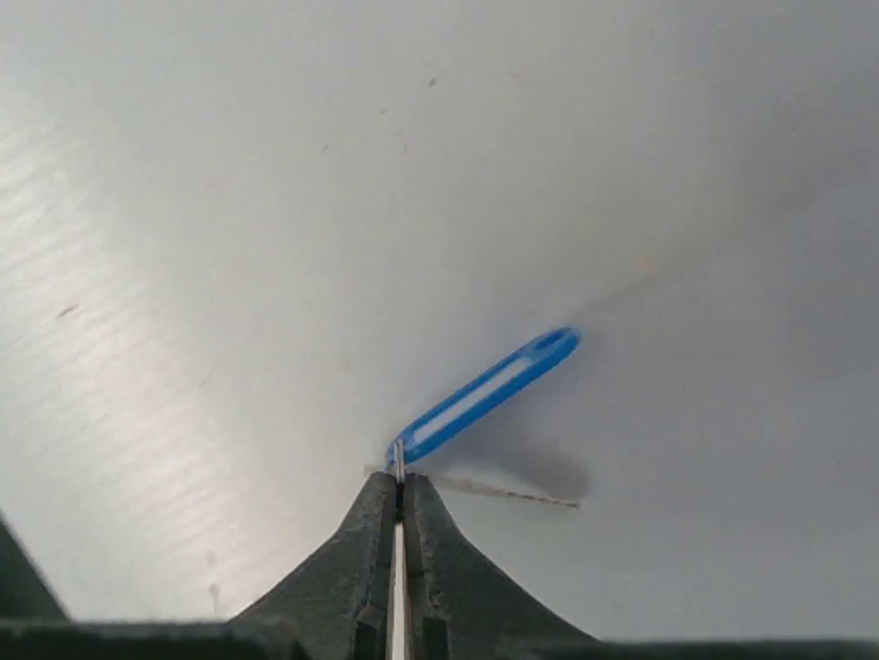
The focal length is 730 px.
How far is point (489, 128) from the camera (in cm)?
15.7
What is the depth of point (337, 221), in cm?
16.0
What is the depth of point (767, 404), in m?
0.173
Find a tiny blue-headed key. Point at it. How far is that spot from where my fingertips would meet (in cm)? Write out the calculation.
Where the fingertips would meet: at (398, 487), depth ≈ 14.9 cm
Tiny blue-headed key: at (551, 345), depth ≈ 16.6 cm
Ahead = object depth - fingertip depth = 16.6 - 14.9 = 1.7 cm
Right of the fingertips ≈ 3.5 cm
Down from the fingertips ≈ -3.0 cm
Total distance = √(ahead² + right² + down²) = √(1.7² + 3.5² + (-3.0)²) = 4.9 cm
